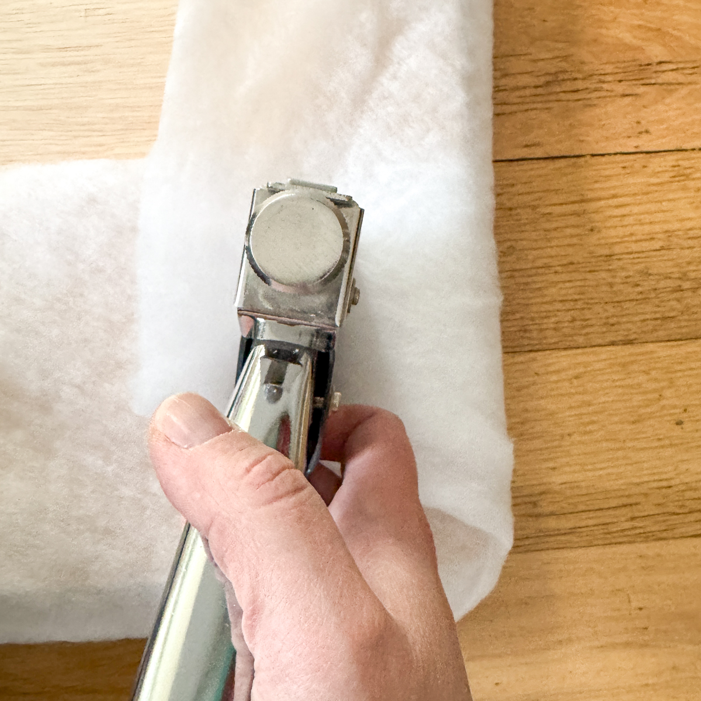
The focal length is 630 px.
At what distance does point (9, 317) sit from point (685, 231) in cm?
29

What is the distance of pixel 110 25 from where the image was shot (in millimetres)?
272

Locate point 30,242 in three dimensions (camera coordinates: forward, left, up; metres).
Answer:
(0.25, 0.13, 0.04)

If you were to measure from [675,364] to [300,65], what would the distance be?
8.2 inches

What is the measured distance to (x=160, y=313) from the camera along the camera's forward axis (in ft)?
0.83

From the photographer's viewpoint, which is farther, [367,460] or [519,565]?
[519,565]

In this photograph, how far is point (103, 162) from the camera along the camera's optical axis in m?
0.26

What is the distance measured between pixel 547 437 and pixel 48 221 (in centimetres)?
23

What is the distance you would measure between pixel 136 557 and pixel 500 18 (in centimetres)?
28

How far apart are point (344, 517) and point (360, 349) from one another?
73mm

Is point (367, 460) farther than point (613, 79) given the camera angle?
No

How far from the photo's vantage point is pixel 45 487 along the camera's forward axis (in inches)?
9.8

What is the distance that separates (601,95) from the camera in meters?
0.29

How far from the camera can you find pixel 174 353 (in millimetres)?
249

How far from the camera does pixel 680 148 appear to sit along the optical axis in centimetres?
29

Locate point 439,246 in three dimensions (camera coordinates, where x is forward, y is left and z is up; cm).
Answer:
(26, -4, 4)

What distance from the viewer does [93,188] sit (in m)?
0.26

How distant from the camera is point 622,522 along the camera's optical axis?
28 centimetres

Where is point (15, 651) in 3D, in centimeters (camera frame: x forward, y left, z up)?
(26, 14, -12)

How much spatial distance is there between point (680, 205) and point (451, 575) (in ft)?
0.63

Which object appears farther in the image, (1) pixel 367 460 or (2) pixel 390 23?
(2) pixel 390 23
